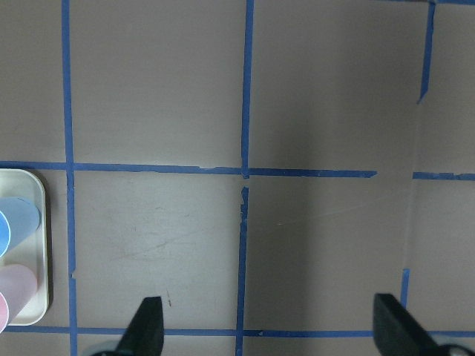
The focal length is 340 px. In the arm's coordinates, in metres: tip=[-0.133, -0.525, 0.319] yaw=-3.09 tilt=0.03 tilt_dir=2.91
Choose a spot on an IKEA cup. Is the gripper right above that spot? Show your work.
IKEA cup: at (18, 213)
Spot straight below the gripper: (242, 194)
Offset right in the image ~ -0.274 m
Offset up in the image ~ -0.009 m
Image right, in the arm's axes = (cos(yaw), sin(yaw)) = (cos(-3.09), sin(-3.09)) = (-0.999, -0.052)
Image up, in the arm's axes = (-sin(yaw), cos(yaw)) = (0.052, -0.999)
Move = offset right * image right + offset up * image up = -0.274 * (-0.999, -0.052) + (-0.009) * (0.052, -0.999) = (0.273, 0.023) m
Target = tip + move = (-0.133, -0.525) + (0.273, 0.023) = (0.140, -0.502) m
Distance to move = sqrt(0.273**2 + 0.023**2) = 0.274 m
Lined up (within 0.02 m)? 0.274 >= 0.02, so no
